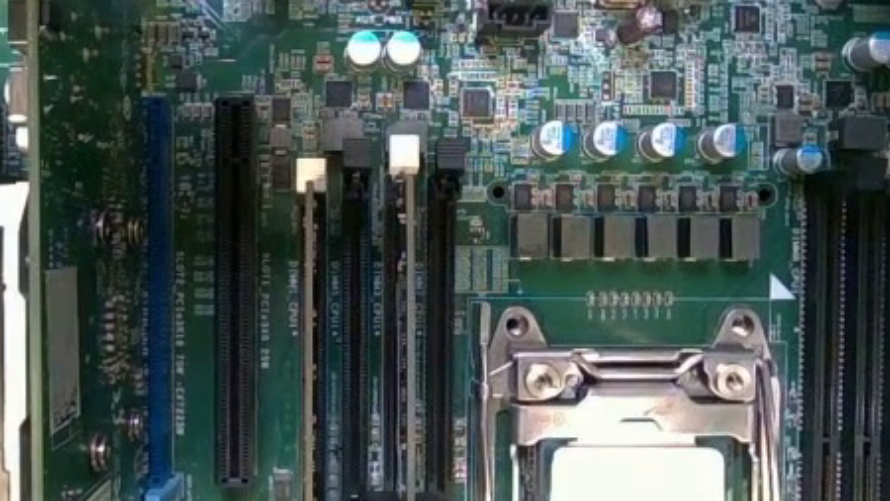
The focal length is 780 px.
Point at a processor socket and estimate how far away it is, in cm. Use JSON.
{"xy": [635, 488], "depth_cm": 18.4}
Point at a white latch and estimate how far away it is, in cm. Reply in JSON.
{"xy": [406, 151], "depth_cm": 17.0}
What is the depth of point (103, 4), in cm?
14.5
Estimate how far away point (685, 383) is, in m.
0.188
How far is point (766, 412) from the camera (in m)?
0.189
